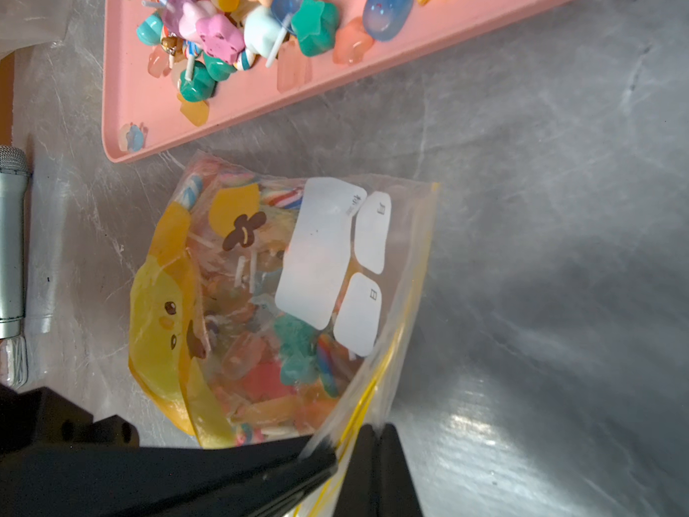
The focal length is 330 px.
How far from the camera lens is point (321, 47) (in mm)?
161

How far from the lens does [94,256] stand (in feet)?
1.177

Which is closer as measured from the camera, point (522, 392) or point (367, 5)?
point (522, 392)

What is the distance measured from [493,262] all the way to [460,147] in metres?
0.045

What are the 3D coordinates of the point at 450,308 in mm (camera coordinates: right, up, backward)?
(43, -18, -131)

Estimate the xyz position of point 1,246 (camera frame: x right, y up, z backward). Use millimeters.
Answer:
(-440, 14, -480)

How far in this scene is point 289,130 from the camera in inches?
7.45

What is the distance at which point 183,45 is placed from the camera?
0.223 metres

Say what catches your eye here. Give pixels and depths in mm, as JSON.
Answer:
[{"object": "tabletop", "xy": [477, 422], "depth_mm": 125}]

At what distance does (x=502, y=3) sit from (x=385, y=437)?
0.142 metres

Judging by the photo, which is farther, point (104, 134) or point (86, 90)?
point (86, 90)

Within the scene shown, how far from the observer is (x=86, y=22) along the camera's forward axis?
38.9 cm

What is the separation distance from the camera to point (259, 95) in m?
0.201

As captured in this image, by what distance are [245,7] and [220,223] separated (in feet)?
0.372

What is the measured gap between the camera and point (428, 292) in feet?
0.450

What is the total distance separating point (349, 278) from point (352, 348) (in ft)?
0.089

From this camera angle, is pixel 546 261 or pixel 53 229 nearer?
pixel 546 261

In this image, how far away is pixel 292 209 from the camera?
0.163 metres
